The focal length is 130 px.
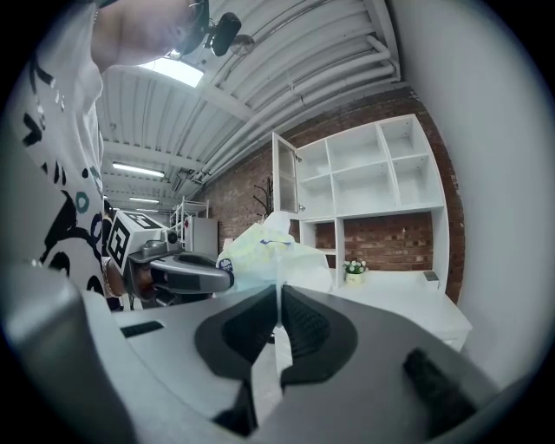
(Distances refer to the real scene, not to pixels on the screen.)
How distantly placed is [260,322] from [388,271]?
120.6 cm

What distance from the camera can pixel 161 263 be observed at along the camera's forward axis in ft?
0.40

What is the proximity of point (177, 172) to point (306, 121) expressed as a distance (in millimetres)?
3720

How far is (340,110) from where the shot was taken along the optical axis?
1.14 m

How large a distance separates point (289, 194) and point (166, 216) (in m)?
5.50

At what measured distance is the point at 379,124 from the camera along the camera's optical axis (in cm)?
66.2

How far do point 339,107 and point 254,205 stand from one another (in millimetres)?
1719

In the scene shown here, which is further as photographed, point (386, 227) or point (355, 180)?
point (355, 180)

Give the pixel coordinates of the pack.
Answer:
[270,252]

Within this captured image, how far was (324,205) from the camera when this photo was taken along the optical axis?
116.8 cm

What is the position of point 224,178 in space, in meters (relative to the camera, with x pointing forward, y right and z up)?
(2.700, -1.230, 0.968)

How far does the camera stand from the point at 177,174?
3.02 m

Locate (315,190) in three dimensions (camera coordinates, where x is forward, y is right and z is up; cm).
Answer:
(123.1, 34.8, 30.6)

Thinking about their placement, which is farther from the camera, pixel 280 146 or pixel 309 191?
pixel 309 191

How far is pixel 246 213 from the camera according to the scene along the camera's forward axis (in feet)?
6.79

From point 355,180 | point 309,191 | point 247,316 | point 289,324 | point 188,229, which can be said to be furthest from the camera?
point 188,229

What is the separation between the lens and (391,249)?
2.755ft

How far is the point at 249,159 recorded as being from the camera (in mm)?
2150
